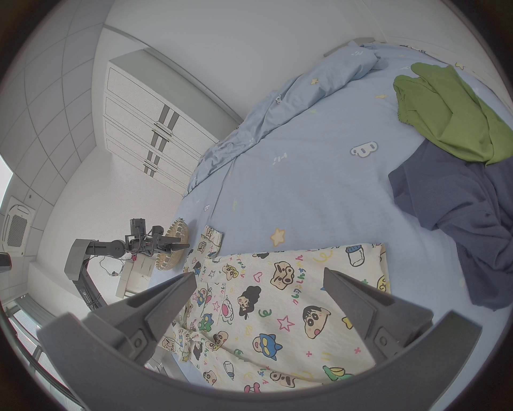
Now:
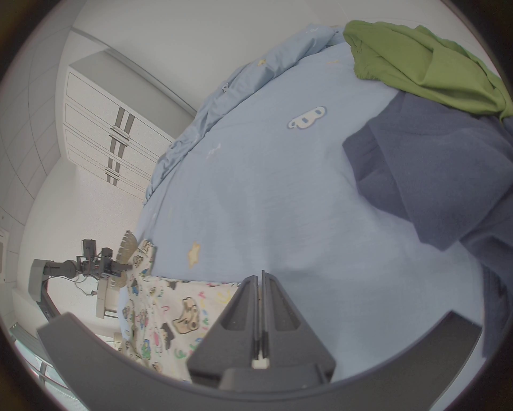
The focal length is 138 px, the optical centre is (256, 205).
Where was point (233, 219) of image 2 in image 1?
[316, 213]
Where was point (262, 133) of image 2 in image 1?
[329, 153]
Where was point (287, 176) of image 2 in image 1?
[354, 189]
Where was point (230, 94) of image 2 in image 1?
[285, 107]
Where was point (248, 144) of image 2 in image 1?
[318, 160]
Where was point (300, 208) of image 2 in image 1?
[364, 209]
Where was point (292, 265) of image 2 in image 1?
[361, 238]
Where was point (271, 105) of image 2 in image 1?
[331, 128]
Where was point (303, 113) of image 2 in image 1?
[361, 144]
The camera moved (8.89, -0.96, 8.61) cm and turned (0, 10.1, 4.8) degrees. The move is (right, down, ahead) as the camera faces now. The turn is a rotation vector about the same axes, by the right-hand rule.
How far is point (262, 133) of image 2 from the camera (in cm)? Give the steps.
Same point in image 1: (329, 153)
Lens distortion: too large to triangulate
Depth ≈ 20.0 cm
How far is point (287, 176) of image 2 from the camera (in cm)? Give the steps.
Same point in image 1: (354, 189)
Lens distortion: too large to triangulate
Depth ≈ 13.1 cm
